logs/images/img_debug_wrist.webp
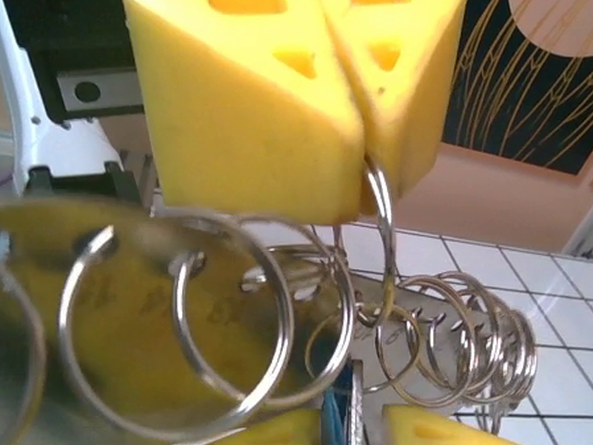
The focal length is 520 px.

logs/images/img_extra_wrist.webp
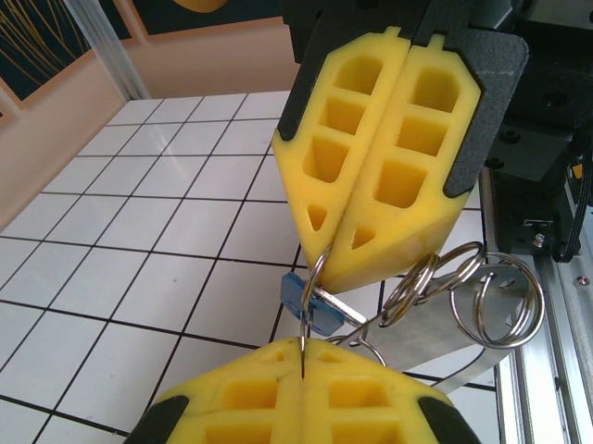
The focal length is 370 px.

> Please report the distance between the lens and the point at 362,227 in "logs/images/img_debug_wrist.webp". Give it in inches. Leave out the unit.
28
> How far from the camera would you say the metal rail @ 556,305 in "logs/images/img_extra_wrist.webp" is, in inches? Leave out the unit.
13
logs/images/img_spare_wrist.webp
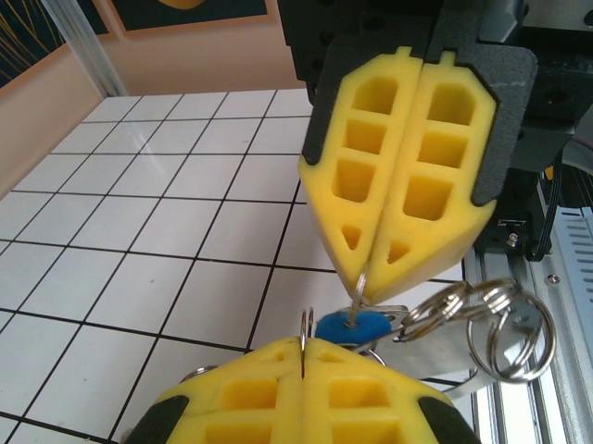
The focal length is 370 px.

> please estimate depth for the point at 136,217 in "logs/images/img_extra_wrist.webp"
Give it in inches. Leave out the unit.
21
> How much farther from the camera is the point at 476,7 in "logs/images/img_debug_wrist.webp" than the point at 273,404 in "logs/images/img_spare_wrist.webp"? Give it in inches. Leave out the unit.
23
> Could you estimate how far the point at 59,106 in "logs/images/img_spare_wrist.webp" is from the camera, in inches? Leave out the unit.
29
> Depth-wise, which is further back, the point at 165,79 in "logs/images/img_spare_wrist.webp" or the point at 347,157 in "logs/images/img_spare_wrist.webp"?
point at 165,79 in "logs/images/img_spare_wrist.webp"
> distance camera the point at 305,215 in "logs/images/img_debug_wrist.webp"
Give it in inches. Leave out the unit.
3
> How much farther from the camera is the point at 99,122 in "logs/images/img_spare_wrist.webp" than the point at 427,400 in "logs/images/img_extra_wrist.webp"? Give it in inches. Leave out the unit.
26
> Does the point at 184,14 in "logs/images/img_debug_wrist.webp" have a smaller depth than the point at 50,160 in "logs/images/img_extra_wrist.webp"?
Yes.
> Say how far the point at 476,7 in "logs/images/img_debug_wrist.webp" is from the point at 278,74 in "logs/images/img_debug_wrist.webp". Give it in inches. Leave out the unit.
26
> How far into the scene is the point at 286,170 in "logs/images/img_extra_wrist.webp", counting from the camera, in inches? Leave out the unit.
4
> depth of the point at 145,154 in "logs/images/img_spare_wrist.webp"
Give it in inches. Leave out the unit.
24
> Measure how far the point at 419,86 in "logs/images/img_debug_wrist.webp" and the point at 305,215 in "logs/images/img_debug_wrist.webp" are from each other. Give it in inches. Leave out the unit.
1
